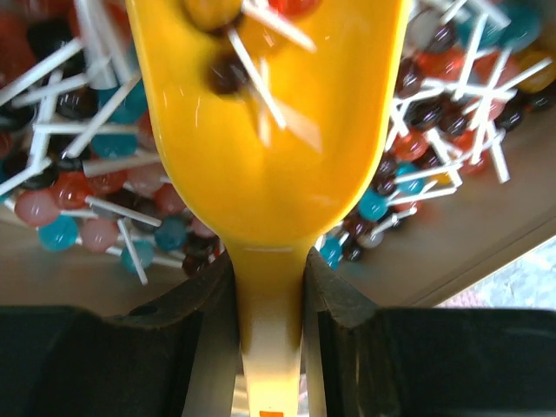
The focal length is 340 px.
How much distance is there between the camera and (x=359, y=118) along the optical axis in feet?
0.305

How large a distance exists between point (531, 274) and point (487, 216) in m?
0.225

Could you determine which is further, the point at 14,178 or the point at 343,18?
the point at 14,178

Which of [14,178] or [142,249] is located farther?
[142,249]

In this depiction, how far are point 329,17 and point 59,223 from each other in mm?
124

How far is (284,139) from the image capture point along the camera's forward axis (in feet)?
0.322

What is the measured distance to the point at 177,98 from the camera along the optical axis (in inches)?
3.42

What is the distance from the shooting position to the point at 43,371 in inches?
1.21

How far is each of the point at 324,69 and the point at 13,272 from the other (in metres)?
0.128

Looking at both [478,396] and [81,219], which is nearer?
[478,396]

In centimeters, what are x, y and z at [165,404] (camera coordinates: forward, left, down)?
(5.8, 2.1, 3.4)

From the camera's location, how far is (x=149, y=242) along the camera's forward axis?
0.155 m

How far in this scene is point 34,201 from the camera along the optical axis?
12.2cm

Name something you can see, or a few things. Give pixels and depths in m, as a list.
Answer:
- yellow scoop (270, 130): 0.098 m

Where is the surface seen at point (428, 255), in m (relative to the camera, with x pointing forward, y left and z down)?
(0.185, -0.078, 0.027)

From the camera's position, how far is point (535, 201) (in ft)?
0.513

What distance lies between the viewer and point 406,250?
0.191 m
